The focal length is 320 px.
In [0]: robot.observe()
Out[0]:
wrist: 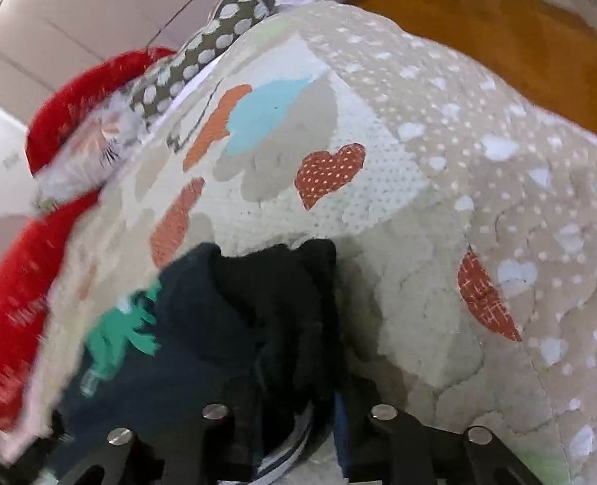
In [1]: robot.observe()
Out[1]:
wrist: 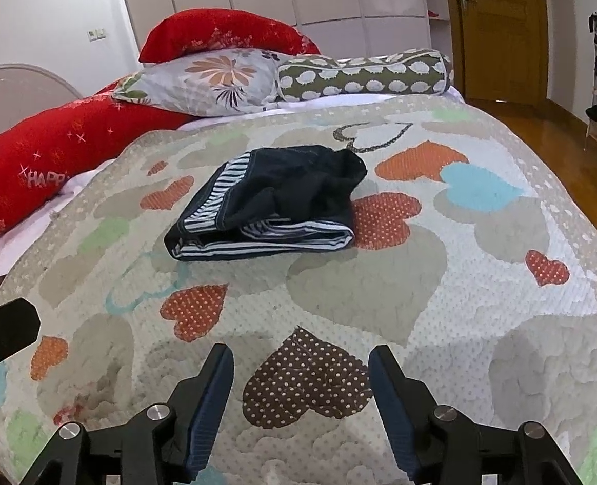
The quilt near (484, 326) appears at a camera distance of 7.2 inches.
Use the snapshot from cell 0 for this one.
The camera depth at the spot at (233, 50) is 20.1 inches.
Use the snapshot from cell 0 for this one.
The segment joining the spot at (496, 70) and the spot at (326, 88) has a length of 40.8 inches.
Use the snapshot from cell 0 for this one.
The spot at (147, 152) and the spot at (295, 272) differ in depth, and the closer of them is the spot at (295, 272).
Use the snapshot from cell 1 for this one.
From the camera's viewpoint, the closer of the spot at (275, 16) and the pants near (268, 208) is the pants near (268, 208).
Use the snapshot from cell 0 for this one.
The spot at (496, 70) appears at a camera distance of 32.6 inches.
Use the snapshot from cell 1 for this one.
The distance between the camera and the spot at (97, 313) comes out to 10.4 inches.
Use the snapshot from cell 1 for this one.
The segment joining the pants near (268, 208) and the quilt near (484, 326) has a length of 7.5 inches.
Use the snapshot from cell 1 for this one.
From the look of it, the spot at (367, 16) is 64.8 inches from the camera.
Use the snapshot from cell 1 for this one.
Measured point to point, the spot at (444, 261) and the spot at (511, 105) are 117.7 inches apart.
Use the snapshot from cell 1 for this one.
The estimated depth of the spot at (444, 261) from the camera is 9.3 inches.
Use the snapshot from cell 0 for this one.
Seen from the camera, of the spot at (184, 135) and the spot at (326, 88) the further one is the spot at (184, 135).
